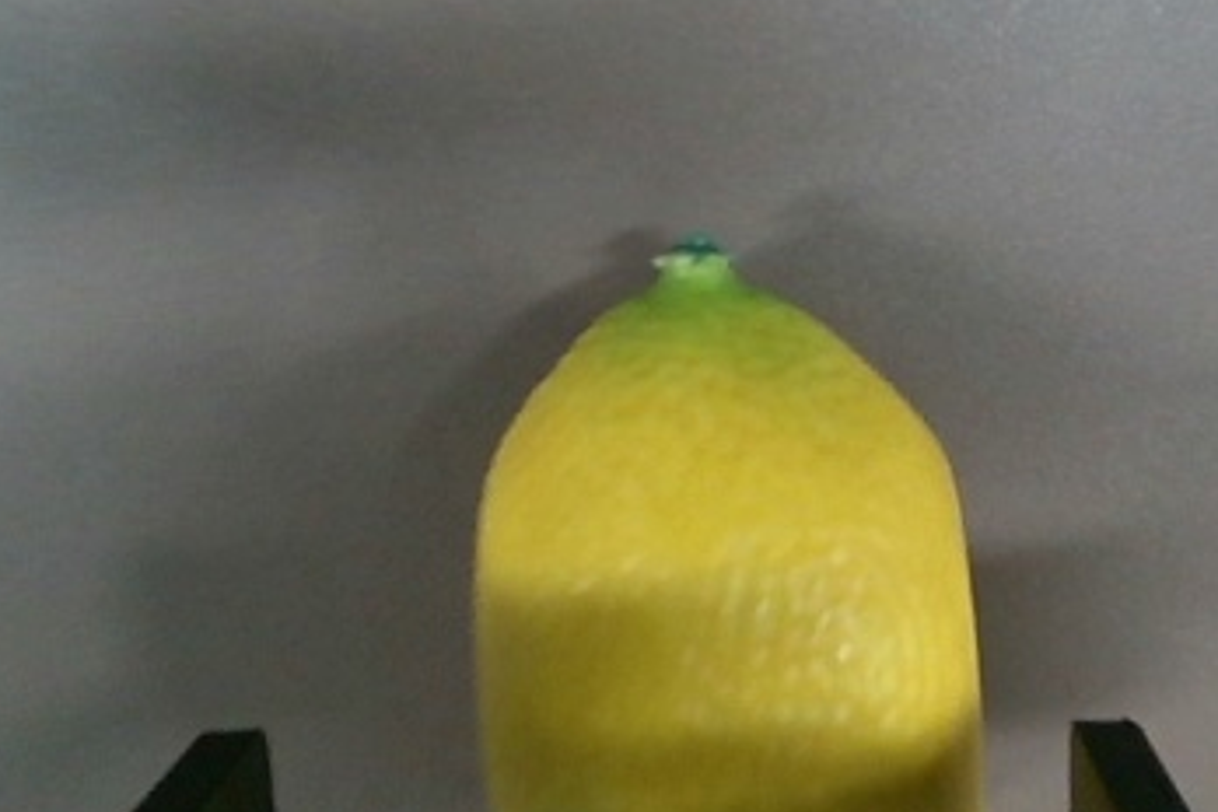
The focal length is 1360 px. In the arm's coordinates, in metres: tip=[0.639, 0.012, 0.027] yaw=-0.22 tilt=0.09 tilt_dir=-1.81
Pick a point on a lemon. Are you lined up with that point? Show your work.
Lemon: pixel (733, 652)
Going straight down, the gripper lands at: (675, 743)
Gap right in the picture ≈ 0.008 m
Gap up in the picture ≈ 0.024 m
Picture right, in the arm's axes = (cos(yaw), sin(yaw)) = (cos(-0.22), sin(-0.22)) = (0.976, -0.218)
Picture up, in the arm's axes = (-sin(yaw), cos(yaw)) = (0.218, 0.976)
Move = gap right · picture right + gap up · picture up = 0.008 · (0.976, -0.218) + 0.024 · (0.218, 0.976) = (0.013, 0.022) m
New position = tip + move = (0.639, 0.012) + (0.013, 0.022) = (0.652, 0.034) m
Length of the move = √(0.013² + 0.022²) = 0.026 m
Lined up (within 0.02 m)? 0.026 ≥ 0.02, so no
